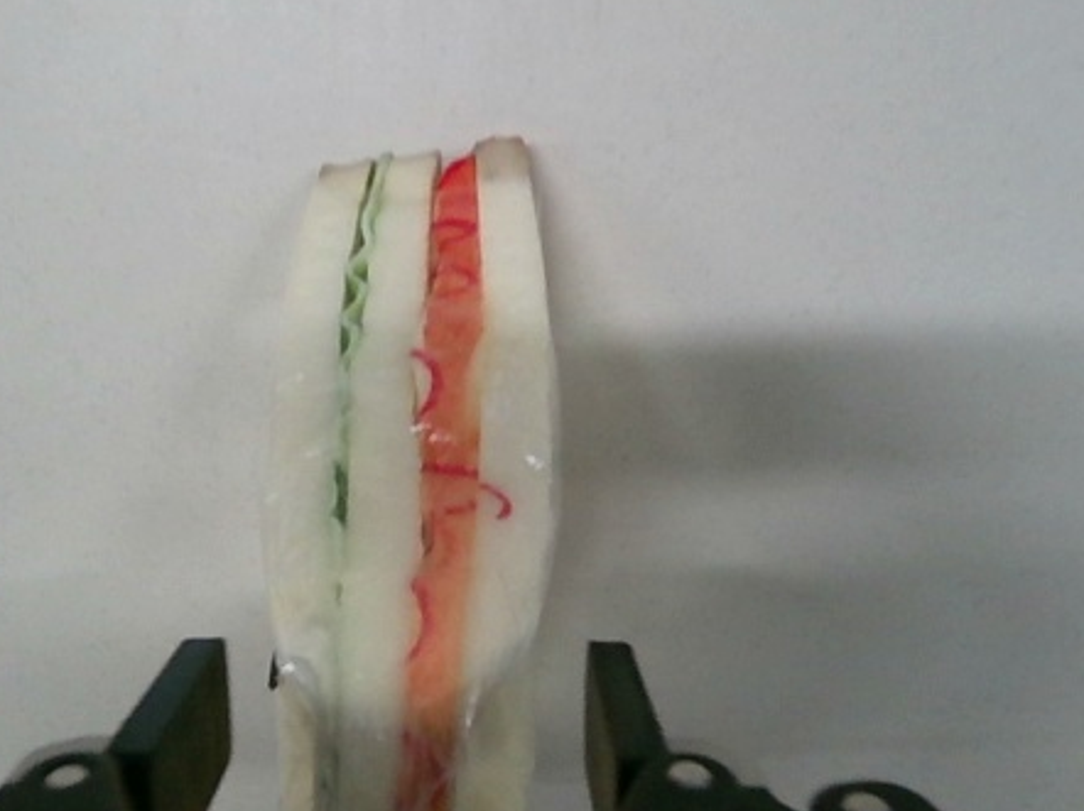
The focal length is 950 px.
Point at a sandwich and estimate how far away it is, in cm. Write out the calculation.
Location: (415, 535)
Edge pixels: (266, 543), (553, 543)
Size in the image = 553 − 266 = 287 px
Real size ≈ 4.7 cm
Depth = focal length × real size / size in the image = 950 × 4.7 / 287 = 15.6 cm
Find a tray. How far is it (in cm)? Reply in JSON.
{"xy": [918, 143], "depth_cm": 20.5}
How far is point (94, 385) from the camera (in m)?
0.228
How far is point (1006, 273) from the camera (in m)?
0.209
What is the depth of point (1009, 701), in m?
0.228
